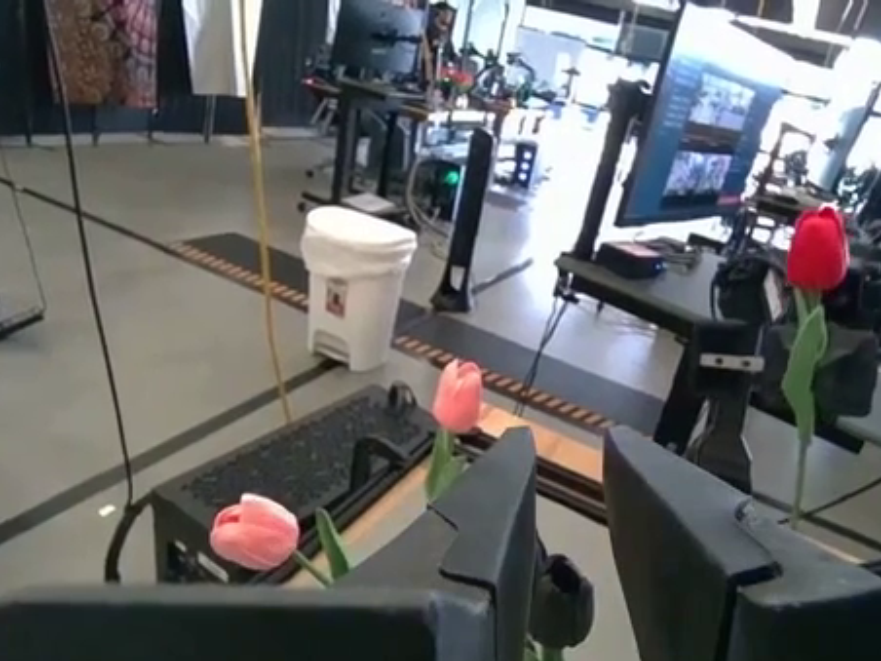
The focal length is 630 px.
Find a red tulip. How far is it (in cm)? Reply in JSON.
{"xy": [821, 244], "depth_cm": 35.3}
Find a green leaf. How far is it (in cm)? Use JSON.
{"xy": [332, 539], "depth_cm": 38.6}
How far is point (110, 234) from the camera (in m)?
3.472
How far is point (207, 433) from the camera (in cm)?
215.8
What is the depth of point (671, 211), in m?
1.433
